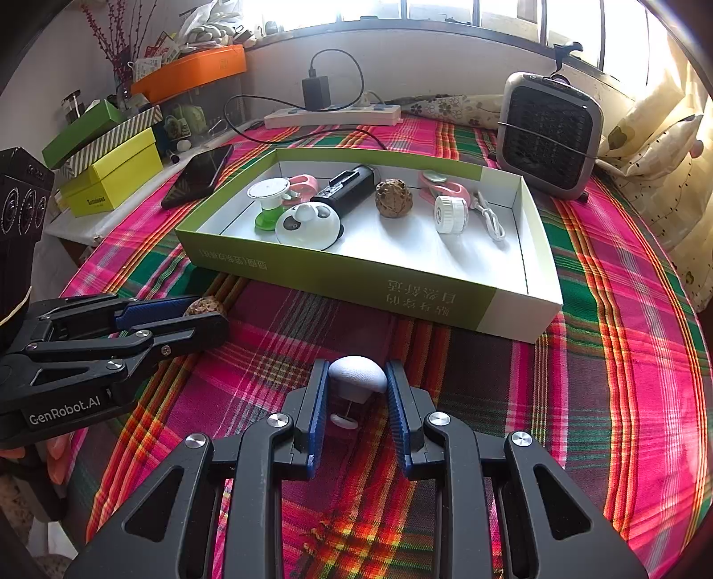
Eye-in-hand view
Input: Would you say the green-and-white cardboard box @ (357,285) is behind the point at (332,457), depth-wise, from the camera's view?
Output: Yes
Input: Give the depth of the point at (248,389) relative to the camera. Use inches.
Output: Depth: 5.0 inches.
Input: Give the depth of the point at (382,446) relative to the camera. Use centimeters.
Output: 10.6 centimeters.
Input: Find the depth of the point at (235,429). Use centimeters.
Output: About 11.3 centimeters from the camera.
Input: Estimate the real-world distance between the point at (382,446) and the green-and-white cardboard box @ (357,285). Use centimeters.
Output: Around 7.9 centimeters, point to point.
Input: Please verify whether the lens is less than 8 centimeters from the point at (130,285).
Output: No
